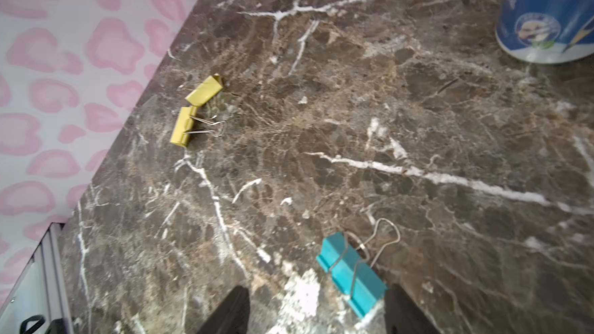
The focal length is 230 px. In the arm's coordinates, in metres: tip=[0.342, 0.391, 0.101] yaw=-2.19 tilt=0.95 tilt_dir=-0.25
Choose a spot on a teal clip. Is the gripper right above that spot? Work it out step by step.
Teal clip: pixel (356, 280)
Going straight down, the gripper lands at: (361, 289)
Offset right in the image ≈ -0.003 m
Offset up in the image ≈ 0.004 m
Image right, in the arm's axes = (cos(yaw), sin(yaw)) = (cos(-2.19), sin(-2.19)) = (-0.580, -0.814)
Image up, in the arm's axes = (-sin(yaw), cos(yaw)) = (0.814, -0.580)
Move = offset right · image right + offset up · image up = -0.003 · (-0.580, -0.814) + 0.004 · (0.814, -0.580) = (0.005, 0.000) m
Goal = tip + move = (0.342, 0.391) + (0.005, 0.000) = (0.347, 0.391) m
Distance to move = √(0.005² + 0.000²) = 0.005 m
Lined up (within 0.02 m)? 0.005 < 0.02, so yes
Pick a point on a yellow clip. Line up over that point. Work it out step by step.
Yellow clip: pixel (211, 86)
Going straight down, the gripper lands at: (361, 289)
Offset right in the image ≈ -0.190 m
Offset up in the image ≈ 0.228 m
Image right, in the arm's axes = (cos(yaw), sin(yaw)) = (cos(-2.19), sin(-2.19)) = (-0.580, -0.814)
Image up, in the arm's axes = (-sin(yaw), cos(yaw)) = (0.814, -0.580)
Move = offset right · image right + offset up · image up = -0.190 · (-0.580, -0.814) + 0.228 · (0.814, -0.580) = (0.296, 0.022) m
Goal = tip + move = (0.342, 0.391) + (0.296, 0.022) = (0.638, 0.413) m
Distance to move = √(0.296² + 0.022²) = 0.297 m
Already lined up (within 0.02 m)? 0.297 ≥ 0.02, so no
